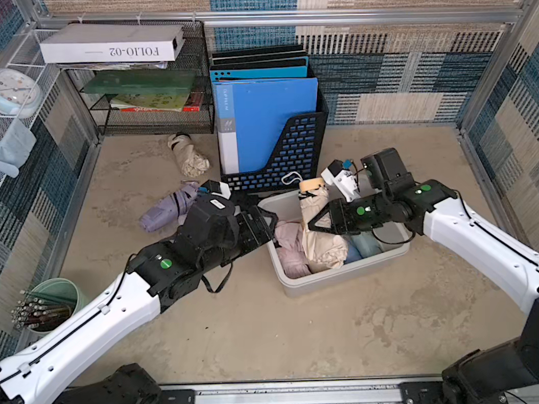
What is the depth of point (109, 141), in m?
1.242
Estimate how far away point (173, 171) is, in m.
1.134
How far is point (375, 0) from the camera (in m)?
0.954
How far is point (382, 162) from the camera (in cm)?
65.9
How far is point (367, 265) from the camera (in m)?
0.796
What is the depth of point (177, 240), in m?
0.574
